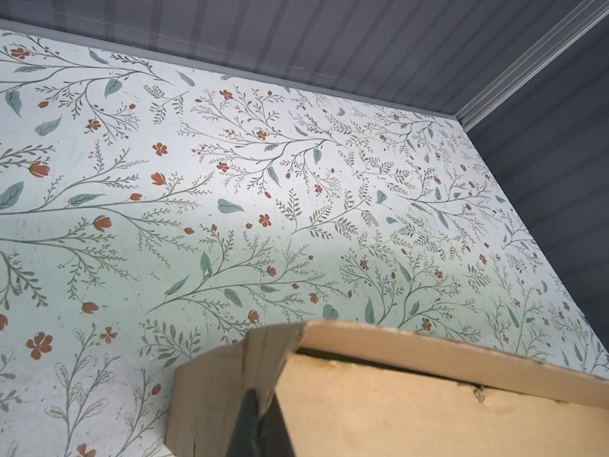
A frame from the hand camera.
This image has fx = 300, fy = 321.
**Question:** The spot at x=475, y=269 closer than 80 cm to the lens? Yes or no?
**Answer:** Yes.

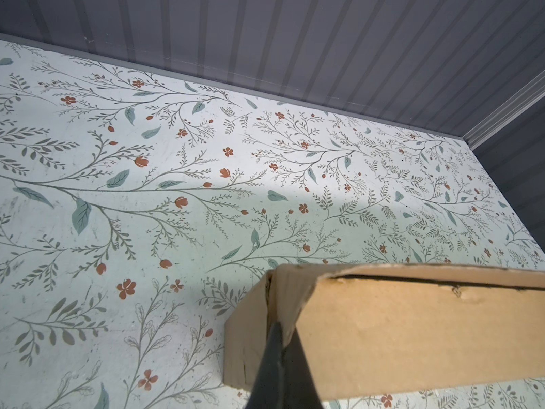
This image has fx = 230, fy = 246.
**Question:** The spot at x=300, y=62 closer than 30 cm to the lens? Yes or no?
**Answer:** No.

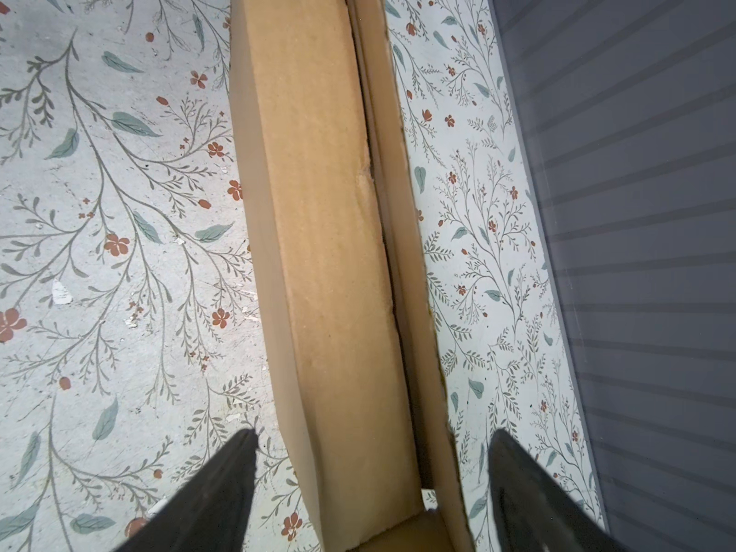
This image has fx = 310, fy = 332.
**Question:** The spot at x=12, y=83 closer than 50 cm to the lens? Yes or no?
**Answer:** Yes.

